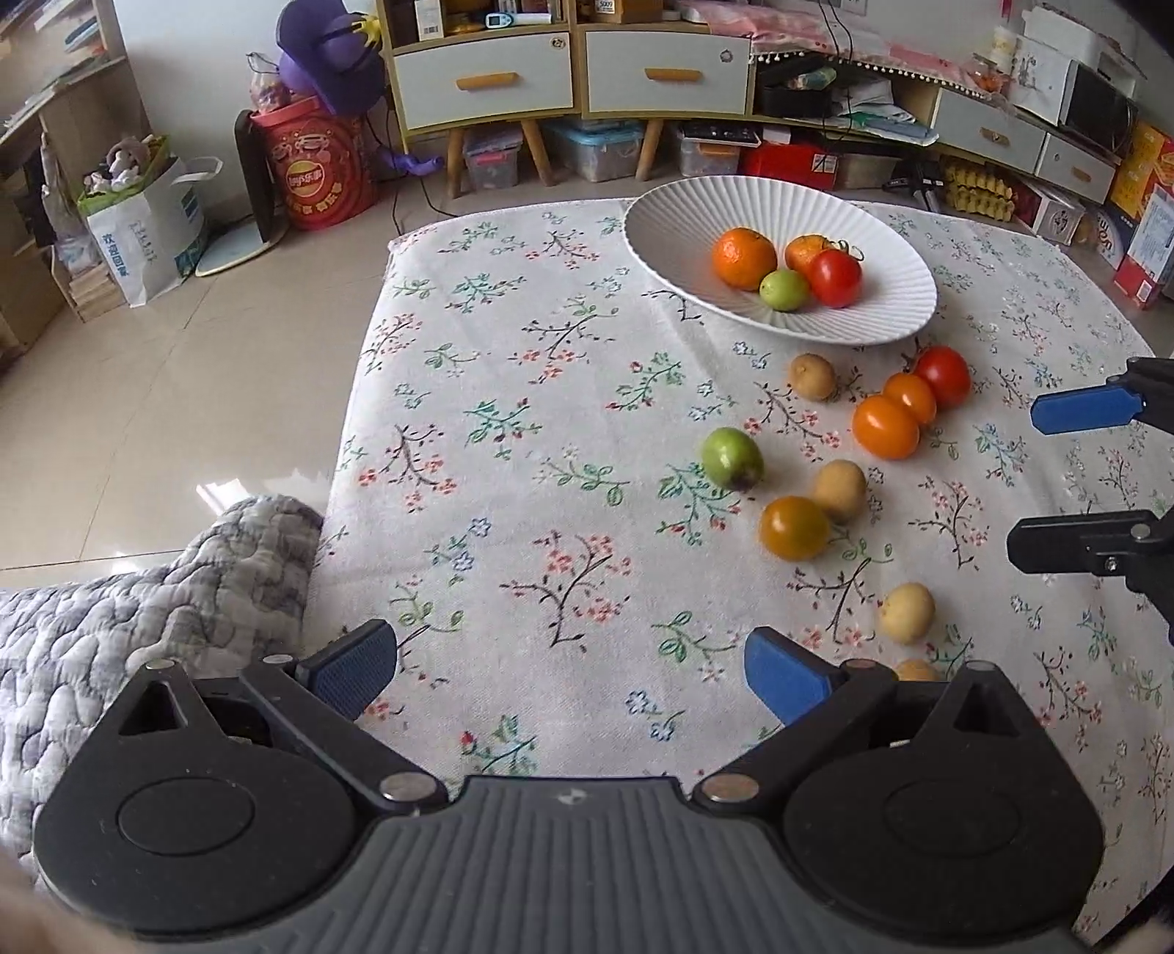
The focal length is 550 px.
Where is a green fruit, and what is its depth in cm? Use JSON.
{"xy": [731, 459], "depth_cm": 22.9}
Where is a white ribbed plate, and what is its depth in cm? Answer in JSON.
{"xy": [674, 223], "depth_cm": 33.6}
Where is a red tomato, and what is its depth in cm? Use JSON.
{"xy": [943, 369], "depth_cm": 25.0}
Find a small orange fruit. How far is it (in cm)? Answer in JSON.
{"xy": [743, 256], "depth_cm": 29.8}
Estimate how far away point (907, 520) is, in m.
0.233
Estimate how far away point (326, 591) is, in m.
0.228
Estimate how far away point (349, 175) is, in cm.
103.3
